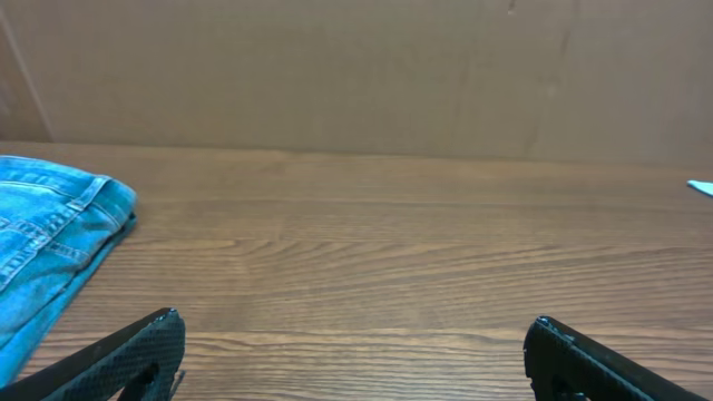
Pushed sideways the long way to the frame's border, which border does the blue cloth located at (68, 218) hit, right or left?
right
In a per-half count of items, which half's total, right or left, does the blue cloth located at (68, 218) not add to?
right
Suppose you stand behind the camera facing the same way. Which shoulder, right or left, is the waistband located at (87, 188) farther from?
right
